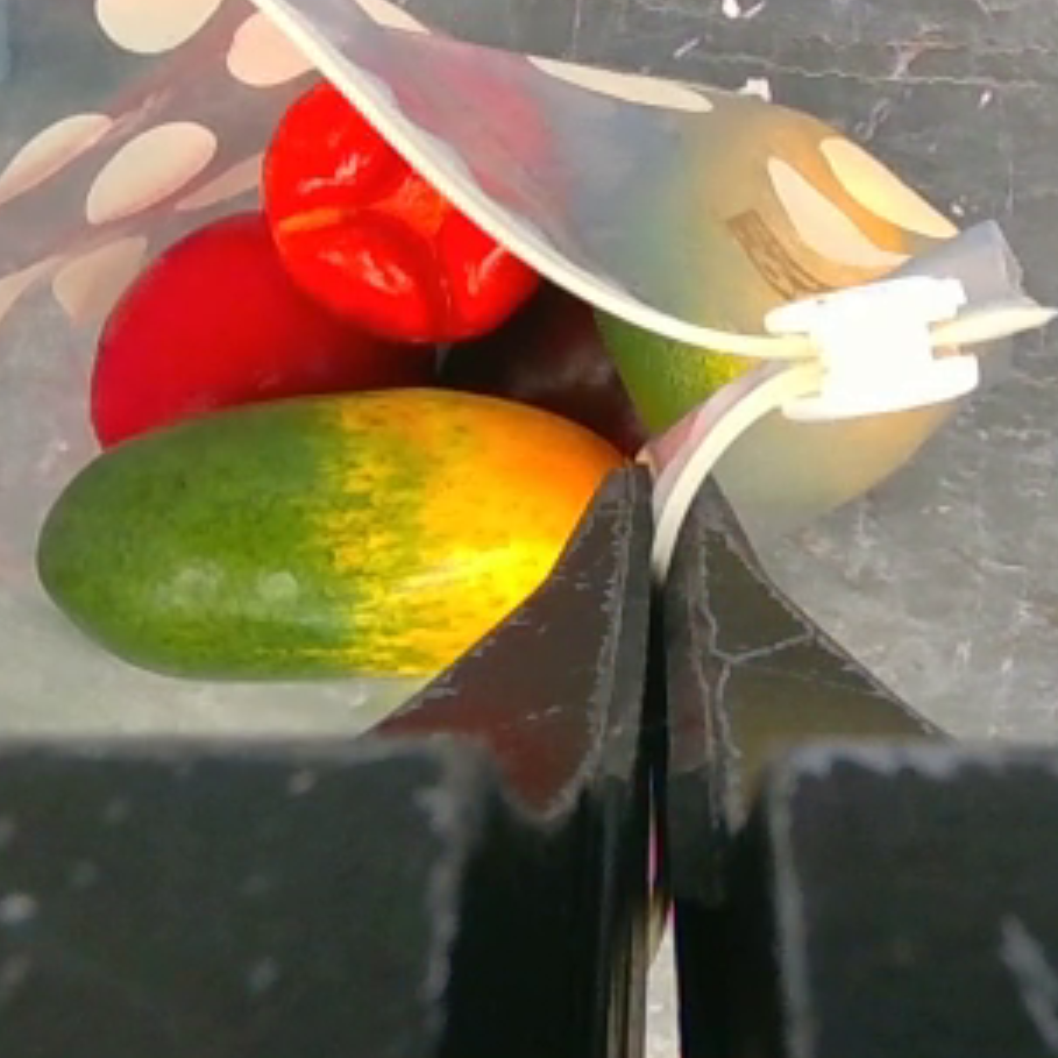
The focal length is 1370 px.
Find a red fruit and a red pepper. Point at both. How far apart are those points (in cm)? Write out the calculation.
Red fruit: at (207, 329), depth ≈ 28.9 cm
Red pepper: at (371, 239), depth ≈ 27.5 cm
Difference in the image plane ≈ 4.2 cm
Depth difference = 28.9 - 27.5 = 1.4 cm
Total distance = √(difference in the image plane² + depth difference²) = √(4.2² + 1.4²) = 4.4 cm
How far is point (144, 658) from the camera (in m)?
0.256
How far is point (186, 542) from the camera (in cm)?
25.4
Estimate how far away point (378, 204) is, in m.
0.275
